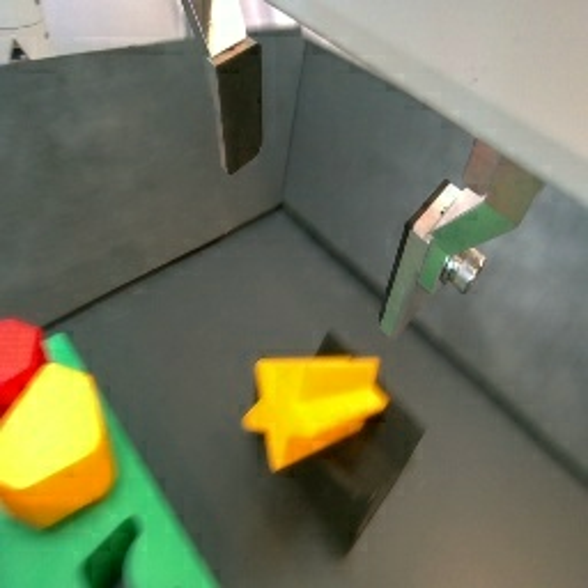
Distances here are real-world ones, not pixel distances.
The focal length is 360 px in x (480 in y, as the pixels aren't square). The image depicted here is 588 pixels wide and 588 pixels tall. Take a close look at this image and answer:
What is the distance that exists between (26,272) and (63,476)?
0.783 ft

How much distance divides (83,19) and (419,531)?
101.1cm

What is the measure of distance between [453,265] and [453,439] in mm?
315

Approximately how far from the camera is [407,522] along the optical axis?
314mm

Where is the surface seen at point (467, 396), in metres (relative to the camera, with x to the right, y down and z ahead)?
(0.203, 0.084, 0.403)

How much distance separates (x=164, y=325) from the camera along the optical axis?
0.412 meters

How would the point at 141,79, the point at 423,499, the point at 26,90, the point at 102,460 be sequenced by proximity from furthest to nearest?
the point at 141,79, the point at 26,90, the point at 423,499, the point at 102,460

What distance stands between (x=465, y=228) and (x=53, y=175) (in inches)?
17.11

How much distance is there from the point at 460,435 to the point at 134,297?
38.4 cm

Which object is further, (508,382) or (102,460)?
(508,382)

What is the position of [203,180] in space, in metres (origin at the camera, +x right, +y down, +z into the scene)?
(-0.115, -0.120, 0.494)

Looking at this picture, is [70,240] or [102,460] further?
[70,240]

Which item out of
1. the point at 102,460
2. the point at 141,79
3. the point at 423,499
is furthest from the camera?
the point at 141,79

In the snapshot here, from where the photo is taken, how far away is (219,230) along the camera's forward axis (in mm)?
505

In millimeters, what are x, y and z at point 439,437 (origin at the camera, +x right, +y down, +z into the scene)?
(157, 109, 368)

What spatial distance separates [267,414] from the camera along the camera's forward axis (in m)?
0.235

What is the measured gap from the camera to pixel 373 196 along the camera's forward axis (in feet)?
1.649

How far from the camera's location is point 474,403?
398mm

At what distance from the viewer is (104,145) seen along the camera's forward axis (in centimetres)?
42.4

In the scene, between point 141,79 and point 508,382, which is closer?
point 508,382

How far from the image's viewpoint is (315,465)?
0.284m

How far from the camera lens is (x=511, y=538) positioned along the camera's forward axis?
316 mm

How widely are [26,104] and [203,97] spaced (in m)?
0.207
